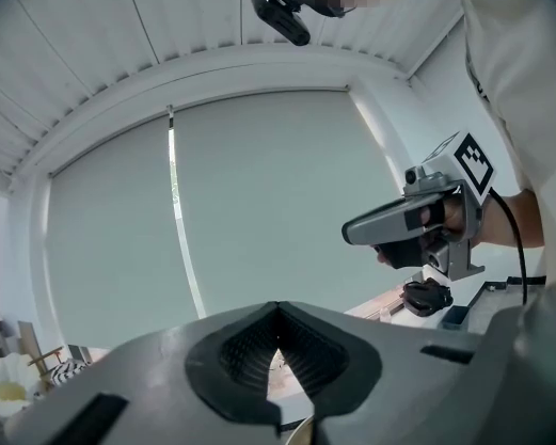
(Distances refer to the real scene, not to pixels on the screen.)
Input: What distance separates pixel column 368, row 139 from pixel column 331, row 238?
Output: 104.8 cm
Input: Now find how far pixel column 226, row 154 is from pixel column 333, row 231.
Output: 95.5 cm
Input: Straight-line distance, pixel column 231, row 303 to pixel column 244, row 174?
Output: 87.8 cm
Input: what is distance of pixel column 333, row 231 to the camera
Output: 111.7 cm
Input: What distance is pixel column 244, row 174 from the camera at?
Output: 109.3 cm
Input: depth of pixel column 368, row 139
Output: 132.1 cm
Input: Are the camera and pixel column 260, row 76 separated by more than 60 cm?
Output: Yes
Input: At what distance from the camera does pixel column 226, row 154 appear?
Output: 109.9 cm
